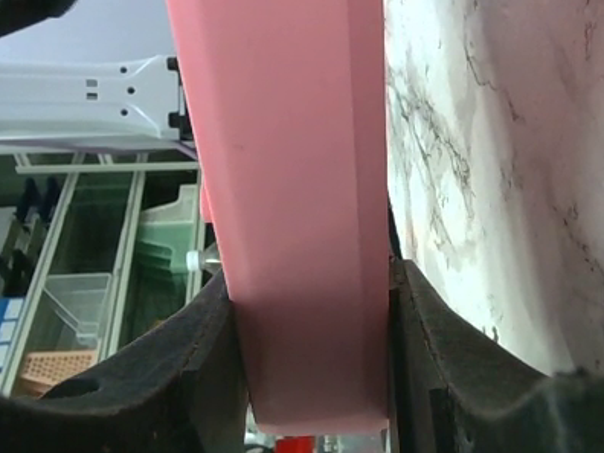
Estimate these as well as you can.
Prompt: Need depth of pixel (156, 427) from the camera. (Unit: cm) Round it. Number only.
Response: 7

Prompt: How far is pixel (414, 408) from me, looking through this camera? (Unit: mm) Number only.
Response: 94

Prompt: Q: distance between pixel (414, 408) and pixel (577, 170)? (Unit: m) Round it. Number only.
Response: 0.06

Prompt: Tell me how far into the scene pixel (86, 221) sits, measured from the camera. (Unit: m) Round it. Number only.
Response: 2.93

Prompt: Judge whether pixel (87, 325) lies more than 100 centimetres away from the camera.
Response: yes

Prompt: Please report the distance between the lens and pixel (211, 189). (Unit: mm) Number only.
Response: 98

